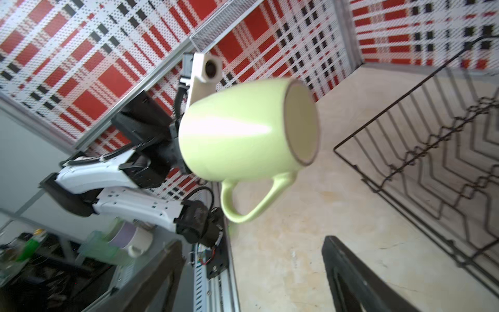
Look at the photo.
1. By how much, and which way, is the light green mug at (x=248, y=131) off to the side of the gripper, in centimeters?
0.1 centimeters left
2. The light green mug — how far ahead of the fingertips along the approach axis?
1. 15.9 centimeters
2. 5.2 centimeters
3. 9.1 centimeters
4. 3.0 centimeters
2
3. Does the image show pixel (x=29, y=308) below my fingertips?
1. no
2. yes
2
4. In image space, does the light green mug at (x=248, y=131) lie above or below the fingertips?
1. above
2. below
1
